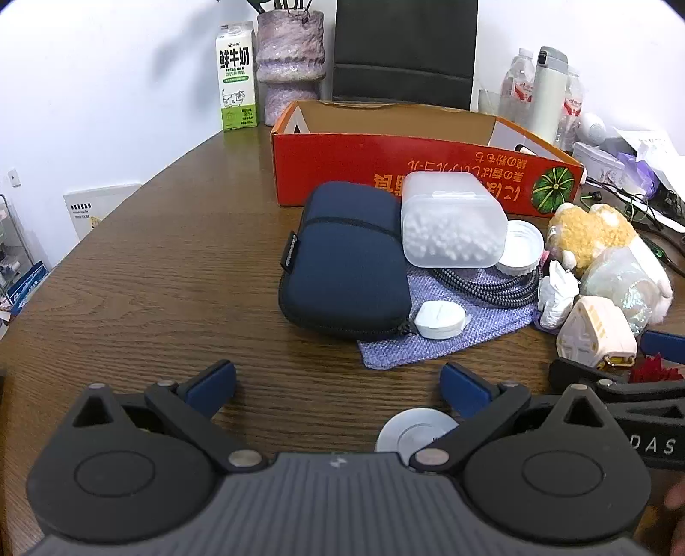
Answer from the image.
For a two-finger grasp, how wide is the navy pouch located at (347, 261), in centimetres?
7.1
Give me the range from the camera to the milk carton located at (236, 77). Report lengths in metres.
0.498
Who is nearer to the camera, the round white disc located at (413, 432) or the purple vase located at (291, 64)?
round white disc
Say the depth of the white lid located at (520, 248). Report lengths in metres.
0.194
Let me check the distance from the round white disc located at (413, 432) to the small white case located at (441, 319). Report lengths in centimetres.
6.4
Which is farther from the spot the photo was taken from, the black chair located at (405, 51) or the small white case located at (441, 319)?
black chair
